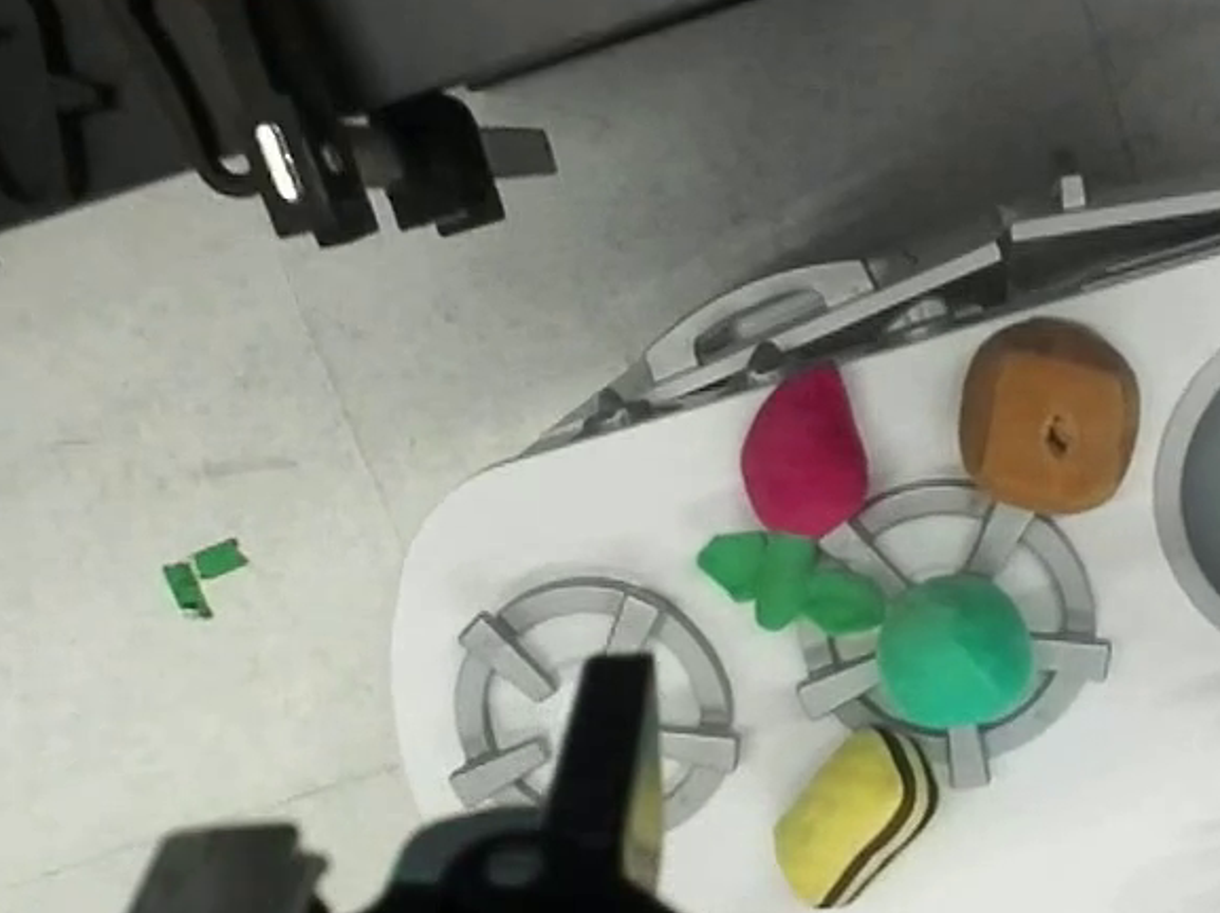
Which way, right or left in the camera's view, would the green ball move if kicked on the side turned toward the end burner?
a. right
b. left
a. right
If this photo were printed on thin paper and viewed through the back against a light, would the green ball appear to the left or right of the end burner?
a. left
b. right
a. left
